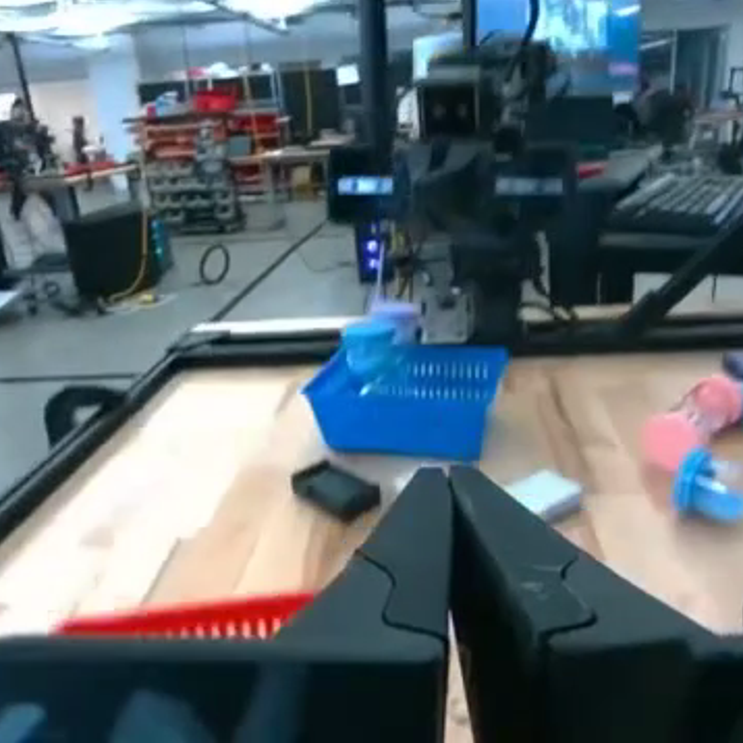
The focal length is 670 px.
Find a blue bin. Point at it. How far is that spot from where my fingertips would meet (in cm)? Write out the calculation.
Where the fingertips would meet: at (448, 492), depth ≈ 11.0 cm
Blue bin: at (418, 411), depth ≈ 52.0 cm
Ahead = object depth - fingertip depth = 52.0 - 11.0 = 41.0 cm
Right of the fingertips ≈ 1.5 cm
Down from the fingertips ≈ 0.9 cm
Straight-line distance = √(ahead² + right² + down²) = √(41.0² + 1.5² + 0.9²) = 41.0 cm
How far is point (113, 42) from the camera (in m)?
4.852
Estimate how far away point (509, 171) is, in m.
0.496
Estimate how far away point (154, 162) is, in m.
5.155
